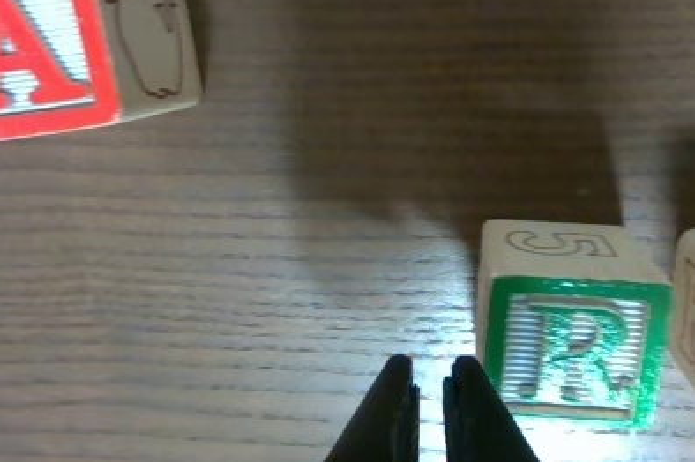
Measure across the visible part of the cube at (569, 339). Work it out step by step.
Real span ≈ 3.7 cm
Opposite edges: (562, 415), (581, 224)
Span in the image = √((581 - 562)² + (415 - 224)²) = 192 px
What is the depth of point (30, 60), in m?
0.088
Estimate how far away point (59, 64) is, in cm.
8.8
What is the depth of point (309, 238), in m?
0.125
